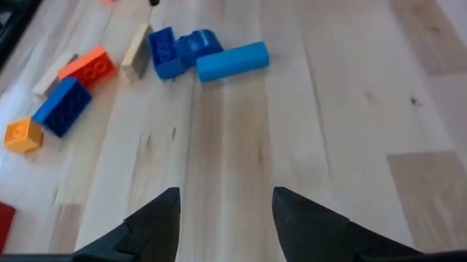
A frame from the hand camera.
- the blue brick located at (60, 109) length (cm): 6.3
